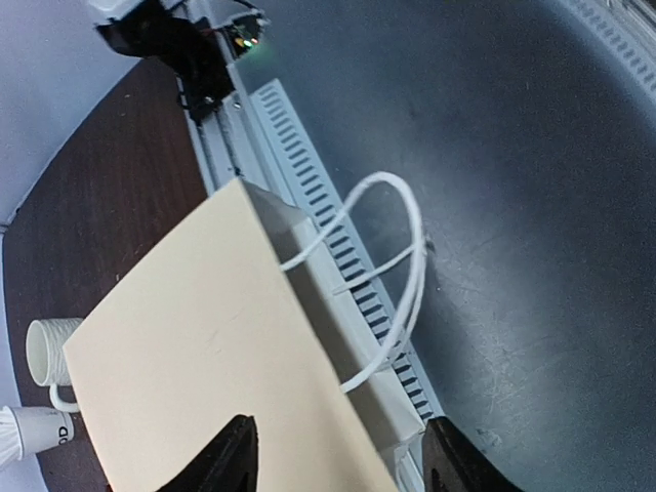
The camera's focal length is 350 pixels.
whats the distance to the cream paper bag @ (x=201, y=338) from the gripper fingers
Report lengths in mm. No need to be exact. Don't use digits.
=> one hundred forty-one millimetres
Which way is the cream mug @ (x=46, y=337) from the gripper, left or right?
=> left
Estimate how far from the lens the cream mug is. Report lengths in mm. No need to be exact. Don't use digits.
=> three hundred twenty-six millimetres
